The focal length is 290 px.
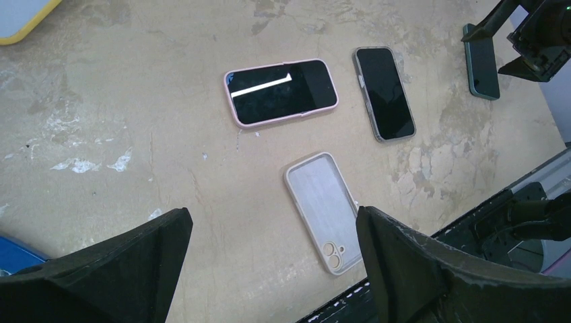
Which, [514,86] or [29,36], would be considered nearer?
[29,36]

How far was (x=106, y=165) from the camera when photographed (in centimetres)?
30.3

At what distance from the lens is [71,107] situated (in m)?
0.30

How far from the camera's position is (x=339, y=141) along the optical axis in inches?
16.07

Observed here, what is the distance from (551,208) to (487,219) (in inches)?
3.22

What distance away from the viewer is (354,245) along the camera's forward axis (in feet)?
1.27

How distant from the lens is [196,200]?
0.33 meters

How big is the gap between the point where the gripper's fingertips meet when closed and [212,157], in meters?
0.21

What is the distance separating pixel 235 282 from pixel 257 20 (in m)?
0.34

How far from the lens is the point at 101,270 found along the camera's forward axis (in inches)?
3.05

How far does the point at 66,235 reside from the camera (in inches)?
11.07

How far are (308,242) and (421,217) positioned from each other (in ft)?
0.63

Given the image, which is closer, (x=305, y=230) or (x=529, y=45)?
(x=305, y=230)

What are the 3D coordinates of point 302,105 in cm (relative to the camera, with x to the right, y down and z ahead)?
(1.7, -7.8, 38.5)

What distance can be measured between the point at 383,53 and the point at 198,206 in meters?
0.36

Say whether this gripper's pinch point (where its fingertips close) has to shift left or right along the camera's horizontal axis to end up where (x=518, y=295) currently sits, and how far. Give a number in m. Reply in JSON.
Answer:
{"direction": "right", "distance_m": 0.046}

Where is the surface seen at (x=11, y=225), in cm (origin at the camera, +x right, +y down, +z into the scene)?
(-26.1, 5.7, 26.8)

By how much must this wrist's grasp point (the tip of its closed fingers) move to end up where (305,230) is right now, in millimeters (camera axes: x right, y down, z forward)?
(27, 59, 220)

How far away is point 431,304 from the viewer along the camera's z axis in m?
0.08

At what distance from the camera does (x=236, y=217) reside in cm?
34.1

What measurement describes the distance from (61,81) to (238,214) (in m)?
0.24

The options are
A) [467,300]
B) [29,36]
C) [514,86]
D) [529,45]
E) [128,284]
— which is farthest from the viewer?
[514,86]

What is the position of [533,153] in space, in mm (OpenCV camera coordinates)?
(476, -21, 558)

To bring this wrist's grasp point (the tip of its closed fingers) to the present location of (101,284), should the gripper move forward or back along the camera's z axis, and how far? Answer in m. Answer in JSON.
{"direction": "back", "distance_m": 0.070}

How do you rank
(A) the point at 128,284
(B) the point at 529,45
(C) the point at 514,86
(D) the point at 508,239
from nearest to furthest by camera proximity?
(A) the point at 128,284 < (B) the point at 529,45 < (D) the point at 508,239 < (C) the point at 514,86

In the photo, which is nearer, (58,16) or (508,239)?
(58,16)

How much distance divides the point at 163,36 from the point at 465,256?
380 mm
